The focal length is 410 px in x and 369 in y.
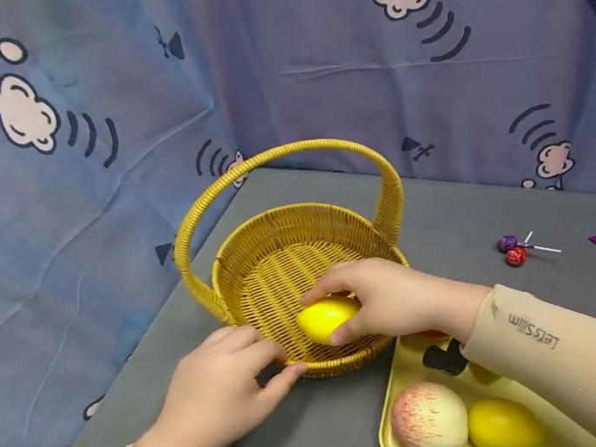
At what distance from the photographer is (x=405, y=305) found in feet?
1.137

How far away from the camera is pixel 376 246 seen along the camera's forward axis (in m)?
0.548

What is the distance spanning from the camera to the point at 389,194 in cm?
47.1

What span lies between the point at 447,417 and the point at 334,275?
0.593 ft

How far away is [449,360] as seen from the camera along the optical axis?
1.234 feet

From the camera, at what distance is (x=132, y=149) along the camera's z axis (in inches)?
21.84

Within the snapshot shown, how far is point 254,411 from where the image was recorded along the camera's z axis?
0.364 meters

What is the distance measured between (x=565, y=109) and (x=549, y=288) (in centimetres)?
27.9

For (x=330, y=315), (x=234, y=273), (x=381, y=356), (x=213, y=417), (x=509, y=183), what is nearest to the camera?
(x=213, y=417)

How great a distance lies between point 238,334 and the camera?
1.295ft

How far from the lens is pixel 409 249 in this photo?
61.4 cm

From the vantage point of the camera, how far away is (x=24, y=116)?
426 millimetres

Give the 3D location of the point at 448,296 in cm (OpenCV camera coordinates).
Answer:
(12.9, 6.9, 33.7)

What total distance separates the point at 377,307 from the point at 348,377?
0.540 feet

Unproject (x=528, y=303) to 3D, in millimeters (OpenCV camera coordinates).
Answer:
(185, 72, 310)

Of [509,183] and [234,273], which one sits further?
[509,183]

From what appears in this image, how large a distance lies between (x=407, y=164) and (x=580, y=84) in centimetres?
27.1

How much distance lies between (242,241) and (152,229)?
0.411 ft

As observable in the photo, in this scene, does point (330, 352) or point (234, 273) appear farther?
point (234, 273)

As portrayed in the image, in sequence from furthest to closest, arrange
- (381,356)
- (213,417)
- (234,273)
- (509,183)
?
(509,183)
(234,273)
(381,356)
(213,417)

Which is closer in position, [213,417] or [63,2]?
[213,417]

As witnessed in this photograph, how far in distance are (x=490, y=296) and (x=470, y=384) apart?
0.176 metres

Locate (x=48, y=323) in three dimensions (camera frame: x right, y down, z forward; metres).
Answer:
(-0.253, 0.114, 0.446)
